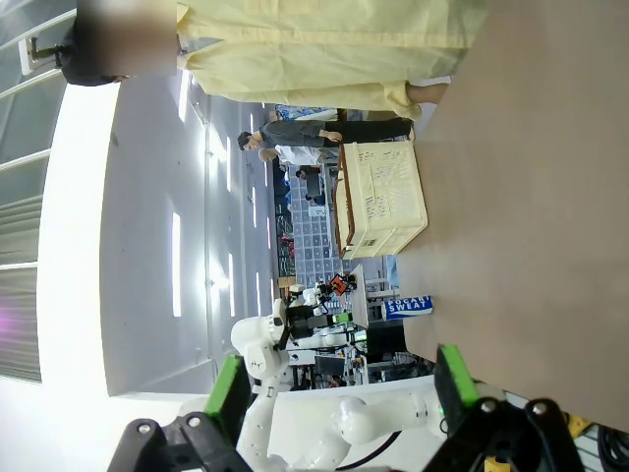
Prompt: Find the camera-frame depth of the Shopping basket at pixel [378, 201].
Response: 0.90 meters.

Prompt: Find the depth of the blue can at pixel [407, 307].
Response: 0.92 meters.

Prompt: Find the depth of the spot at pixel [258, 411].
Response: 0.90 meters.

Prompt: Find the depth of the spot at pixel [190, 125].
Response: 3.87 meters.

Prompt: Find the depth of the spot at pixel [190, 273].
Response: 3.72 meters.

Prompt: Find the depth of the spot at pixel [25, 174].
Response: 2.52 meters.

